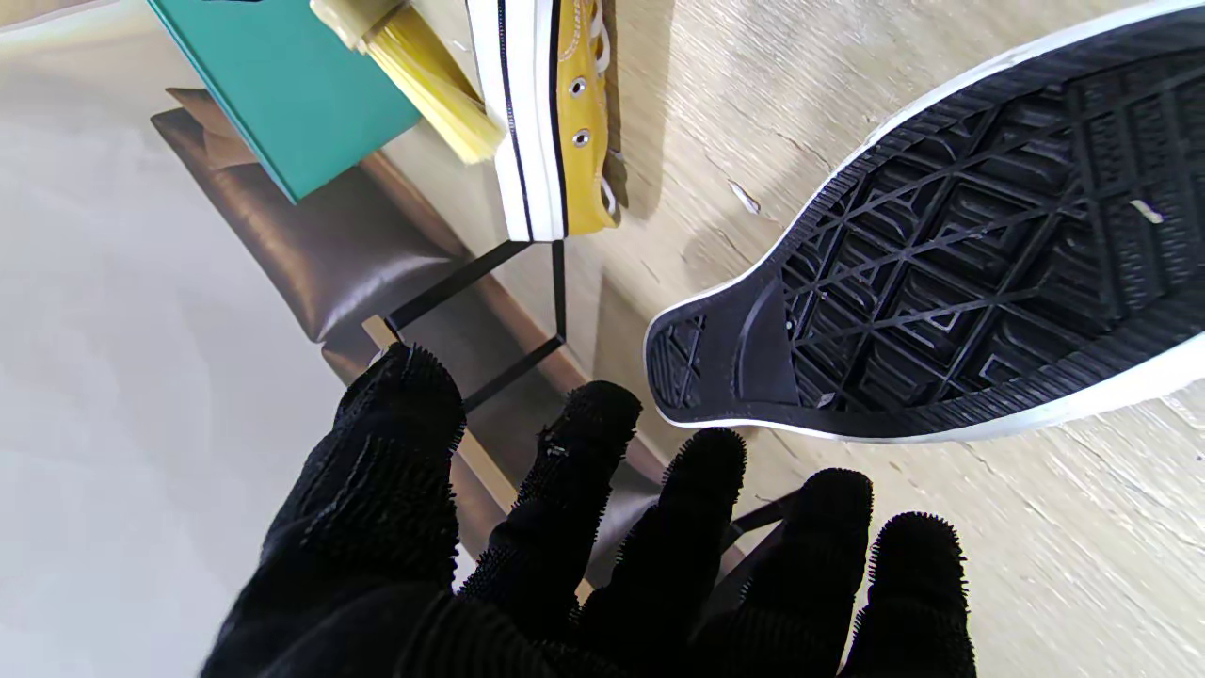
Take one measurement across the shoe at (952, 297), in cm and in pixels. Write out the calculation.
Real span ≈ 8.0 cm
Endpoints: (905, 110), (988, 436)
Apparent span = √((988 − 905)² + (436 − 110)²) = 336 px
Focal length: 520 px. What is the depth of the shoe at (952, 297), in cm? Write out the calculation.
Depth = focal length × real span ÷ apparent span = 520 × 8.0 ÷ 336 = 12.4 cm
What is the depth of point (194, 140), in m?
0.59
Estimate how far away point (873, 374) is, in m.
0.14
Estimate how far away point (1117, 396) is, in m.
0.10
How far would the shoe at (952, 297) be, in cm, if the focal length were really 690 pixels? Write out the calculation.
Depth = focal length × real span ÷ apparent span = 690 × 8.0 ÷ 336 = 16.4 cm
